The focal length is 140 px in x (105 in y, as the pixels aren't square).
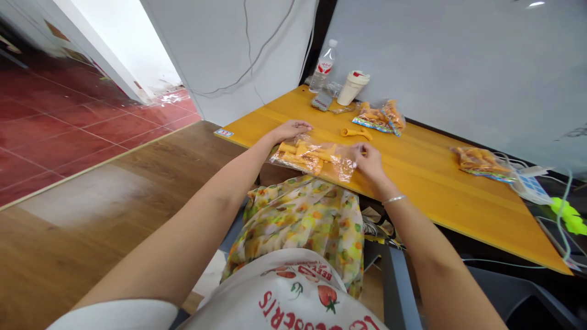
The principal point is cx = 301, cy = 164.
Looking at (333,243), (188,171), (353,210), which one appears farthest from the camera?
(188,171)

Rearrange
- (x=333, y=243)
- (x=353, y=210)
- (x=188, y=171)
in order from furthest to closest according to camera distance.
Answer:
1. (x=188, y=171)
2. (x=353, y=210)
3. (x=333, y=243)

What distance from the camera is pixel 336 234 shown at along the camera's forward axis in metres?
0.404

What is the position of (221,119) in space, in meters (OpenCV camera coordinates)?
(-0.727, -0.537, 1.309)

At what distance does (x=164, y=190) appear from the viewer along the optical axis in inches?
35.91

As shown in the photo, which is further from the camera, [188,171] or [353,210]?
[188,171]

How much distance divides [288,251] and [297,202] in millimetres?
198

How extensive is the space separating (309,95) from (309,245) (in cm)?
73.2

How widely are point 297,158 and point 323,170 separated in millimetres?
88

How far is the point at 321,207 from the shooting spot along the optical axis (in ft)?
1.451

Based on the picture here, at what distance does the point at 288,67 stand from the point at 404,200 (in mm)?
874

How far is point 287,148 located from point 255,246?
32.8 cm

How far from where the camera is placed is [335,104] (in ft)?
2.176

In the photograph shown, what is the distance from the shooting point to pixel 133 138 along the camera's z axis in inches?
48.48

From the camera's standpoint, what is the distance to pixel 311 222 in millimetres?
389

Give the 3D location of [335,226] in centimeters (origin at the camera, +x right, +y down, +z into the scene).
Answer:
(9.6, 24.3, 42.3)

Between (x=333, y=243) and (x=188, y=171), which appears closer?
(x=333, y=243)

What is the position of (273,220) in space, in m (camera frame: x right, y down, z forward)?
(-0.088, 0.226, 0.440)

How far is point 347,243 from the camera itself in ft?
1.383

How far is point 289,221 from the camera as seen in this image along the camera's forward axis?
1.429ft

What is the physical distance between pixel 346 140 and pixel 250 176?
36.4 cm

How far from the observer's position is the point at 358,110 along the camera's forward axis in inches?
24.96
